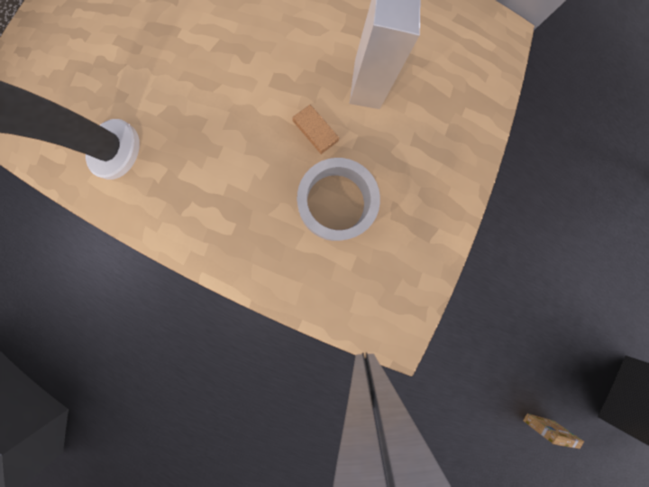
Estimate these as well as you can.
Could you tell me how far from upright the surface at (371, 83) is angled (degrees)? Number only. 0
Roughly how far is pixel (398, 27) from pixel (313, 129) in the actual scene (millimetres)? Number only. 190
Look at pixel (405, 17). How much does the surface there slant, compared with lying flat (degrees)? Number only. 0
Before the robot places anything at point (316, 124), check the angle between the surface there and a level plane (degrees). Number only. 0
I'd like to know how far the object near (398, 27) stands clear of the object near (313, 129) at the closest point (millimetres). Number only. 48
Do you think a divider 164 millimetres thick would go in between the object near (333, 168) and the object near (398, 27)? No
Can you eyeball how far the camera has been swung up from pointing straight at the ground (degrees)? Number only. 3
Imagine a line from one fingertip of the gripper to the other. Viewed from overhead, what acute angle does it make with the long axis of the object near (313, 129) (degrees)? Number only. 53
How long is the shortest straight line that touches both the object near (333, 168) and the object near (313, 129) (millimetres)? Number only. 20
